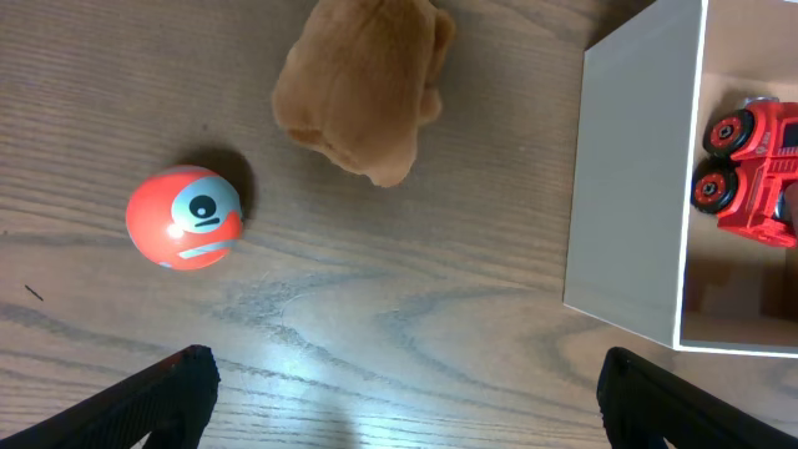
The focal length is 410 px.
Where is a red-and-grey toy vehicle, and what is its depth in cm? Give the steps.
Position in the image: (743, 178)
Edges: (744, 106), (744, 236)
Span in the image = 236 − 106 = 130 px
Real span ≈ 8.9 cm
Depth = focal length × real span / span in the image = 410 × 8.9 / 130 = 28.1 cm
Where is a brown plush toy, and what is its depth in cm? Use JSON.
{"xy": [355, 97], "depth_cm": 20.0}
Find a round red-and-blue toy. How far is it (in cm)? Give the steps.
Position in the image: (183, 217)
Edges: (165, 171), (205, 266)
Span in the image = √((205 − 165)² + (266 − 171)²) = 103 px
Real span ≈ 5.6 cm
Depth = focal length × real span / span in the image = 410 × 5.6 / 103 = 22.3 cm
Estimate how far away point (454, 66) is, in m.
0.28
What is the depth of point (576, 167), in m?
0.29
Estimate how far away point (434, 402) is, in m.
0.28
